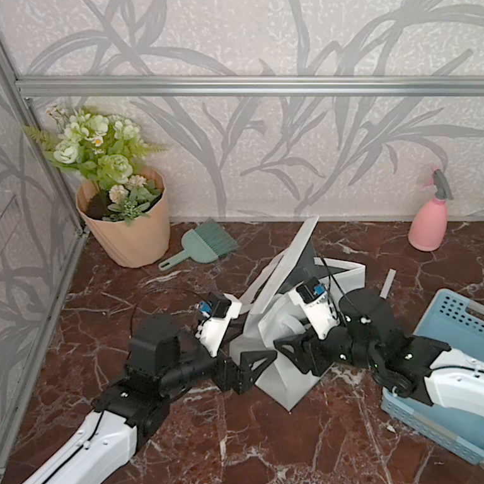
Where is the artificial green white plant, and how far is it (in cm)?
(109, 166), 93.2 cm
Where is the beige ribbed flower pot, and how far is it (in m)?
(144, 242), 1.037 m
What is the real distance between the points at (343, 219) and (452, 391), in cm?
74.4
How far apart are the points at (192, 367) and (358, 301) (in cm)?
26.2
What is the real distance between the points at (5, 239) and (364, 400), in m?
0.71
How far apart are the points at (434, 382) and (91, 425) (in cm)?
42.1
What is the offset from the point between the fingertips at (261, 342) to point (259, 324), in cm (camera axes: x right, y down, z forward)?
-0.2, -3.4, -2.5
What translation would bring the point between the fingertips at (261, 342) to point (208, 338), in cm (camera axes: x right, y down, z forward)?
-7.9, -2.0, -7.7
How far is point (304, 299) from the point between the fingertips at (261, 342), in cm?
12.2
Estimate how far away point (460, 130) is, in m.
1.08
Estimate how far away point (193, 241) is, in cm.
118.9
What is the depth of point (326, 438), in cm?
87.4
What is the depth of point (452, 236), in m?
1.20
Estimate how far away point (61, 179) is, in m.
1.14
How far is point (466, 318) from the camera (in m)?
0.99
